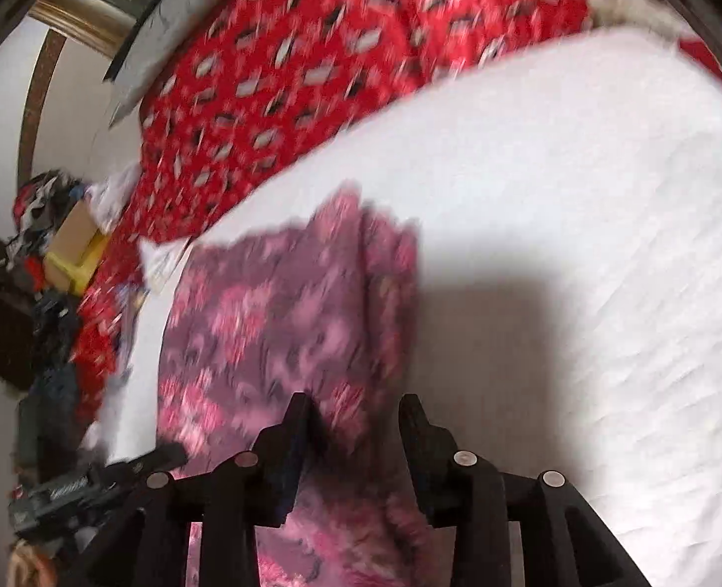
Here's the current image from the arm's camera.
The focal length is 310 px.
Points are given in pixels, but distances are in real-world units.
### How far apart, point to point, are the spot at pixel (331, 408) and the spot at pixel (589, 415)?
10.7 centimetres

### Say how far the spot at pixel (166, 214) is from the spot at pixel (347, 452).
64.8 centimetres

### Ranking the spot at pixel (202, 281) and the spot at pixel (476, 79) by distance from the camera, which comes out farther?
The spot at pixel (476, 79)

